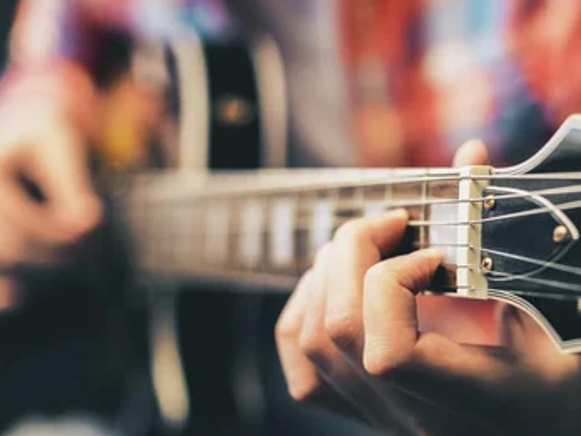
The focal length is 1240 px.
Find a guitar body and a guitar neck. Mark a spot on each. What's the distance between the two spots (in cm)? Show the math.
Guitar body: at (212, 316), depth ≈ 86.4 cm
Guitar neck: at (267, 219), depth ≈ 63.1 cm
Gap in the image plane ≈ 9.7 cm
Depth gap = 86.4 - 63.1 = 23.3 cm
Distance = √(gap in the image plane² + depth gap²) = √(9.7² + 23.3²) = 25.2 cm
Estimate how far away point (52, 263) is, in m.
0.966
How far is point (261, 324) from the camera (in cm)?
84.0
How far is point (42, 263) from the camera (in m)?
0.966
